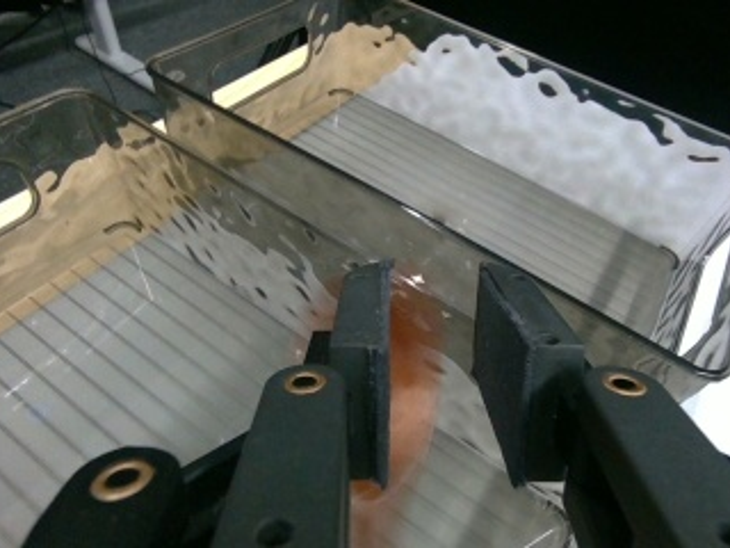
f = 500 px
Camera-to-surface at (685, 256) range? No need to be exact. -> 270 mm
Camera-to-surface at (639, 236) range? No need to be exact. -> 290 mm
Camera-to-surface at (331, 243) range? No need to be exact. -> 171 mm
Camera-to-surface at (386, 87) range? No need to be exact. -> 344 mm
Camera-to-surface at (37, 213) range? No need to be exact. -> 223 mm
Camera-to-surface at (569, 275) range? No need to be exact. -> 269 mm
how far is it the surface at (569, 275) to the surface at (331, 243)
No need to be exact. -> 159 mm
